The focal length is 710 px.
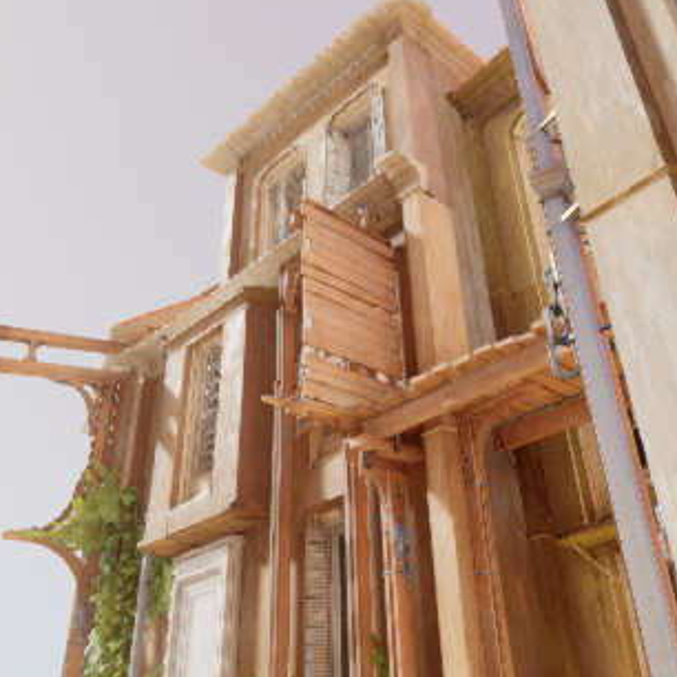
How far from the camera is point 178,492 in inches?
520

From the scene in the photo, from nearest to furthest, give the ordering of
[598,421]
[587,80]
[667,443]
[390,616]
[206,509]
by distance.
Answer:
[667,443] < [598,421] < [587,80] < [390,616] < [206,509]

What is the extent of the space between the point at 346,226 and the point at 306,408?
10.4 ft

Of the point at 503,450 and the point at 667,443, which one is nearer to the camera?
the point at 667,443

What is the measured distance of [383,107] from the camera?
41.6 feet

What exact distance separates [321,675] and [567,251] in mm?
8212

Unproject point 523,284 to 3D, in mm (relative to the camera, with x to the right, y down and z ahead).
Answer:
(3033, -906, 11217)

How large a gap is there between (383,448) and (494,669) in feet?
8.99

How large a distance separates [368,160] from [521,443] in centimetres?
643

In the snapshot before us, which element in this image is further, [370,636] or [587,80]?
[370,636]

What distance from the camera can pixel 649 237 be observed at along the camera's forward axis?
3158mm

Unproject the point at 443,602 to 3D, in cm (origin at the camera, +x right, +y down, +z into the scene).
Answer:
(123, 295, 823)

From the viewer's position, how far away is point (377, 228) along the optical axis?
38.5 feet

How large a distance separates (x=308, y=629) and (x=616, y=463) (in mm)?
8012

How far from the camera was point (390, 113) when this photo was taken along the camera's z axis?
40.8 feet

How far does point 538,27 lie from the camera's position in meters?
4.22

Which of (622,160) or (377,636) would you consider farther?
(377,636)

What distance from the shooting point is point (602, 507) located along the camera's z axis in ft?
30.1

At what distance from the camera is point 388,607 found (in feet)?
28.8

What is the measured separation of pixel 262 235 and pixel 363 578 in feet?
25.5

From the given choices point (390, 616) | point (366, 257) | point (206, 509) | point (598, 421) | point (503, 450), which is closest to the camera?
point (598, 421)

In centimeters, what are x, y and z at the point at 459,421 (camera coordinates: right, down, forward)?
(160, 105, 920)

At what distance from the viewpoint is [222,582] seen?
38.4ft
